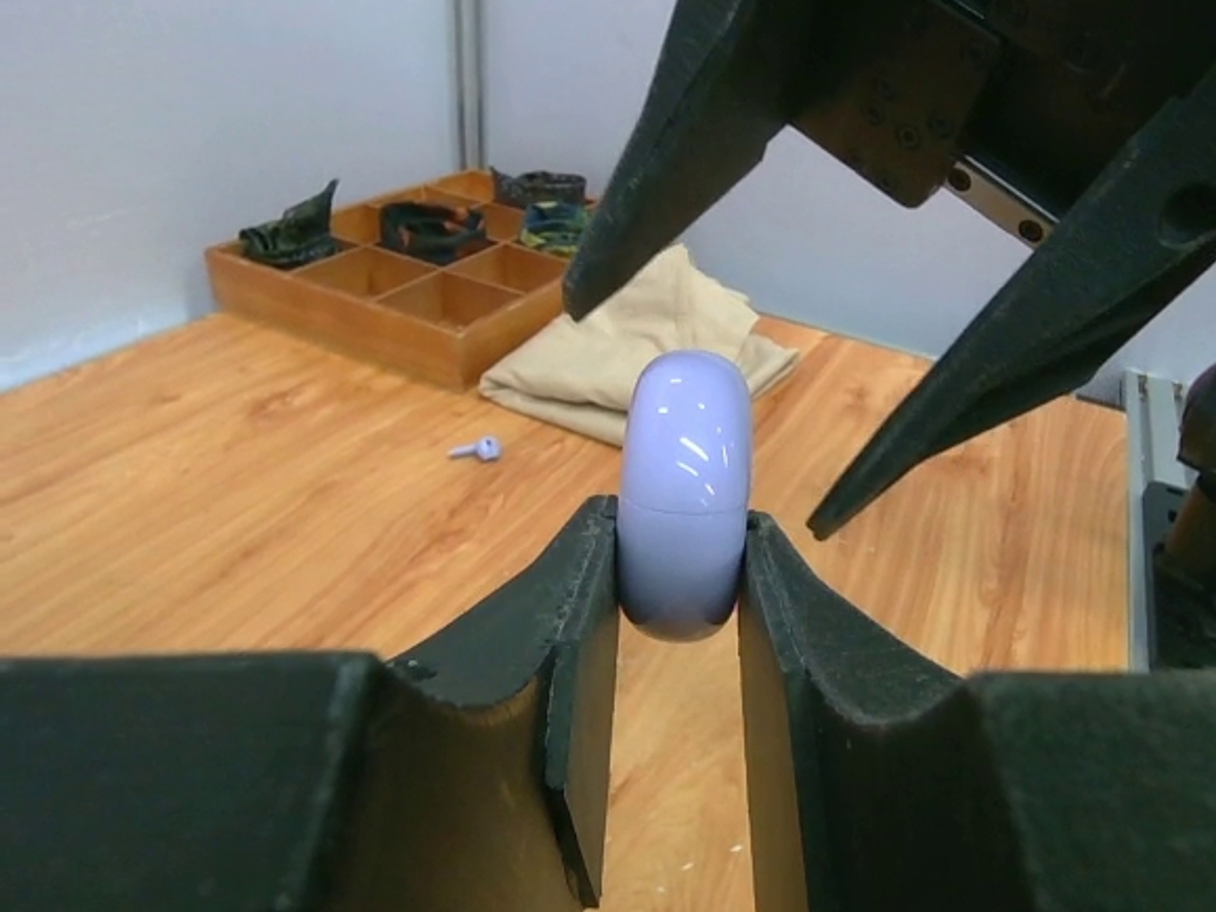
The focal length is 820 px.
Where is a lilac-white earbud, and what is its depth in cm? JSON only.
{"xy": [686, 432], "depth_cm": 12.4}
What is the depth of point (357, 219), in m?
0.784
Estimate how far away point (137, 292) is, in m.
0.642
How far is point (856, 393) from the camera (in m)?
0.665
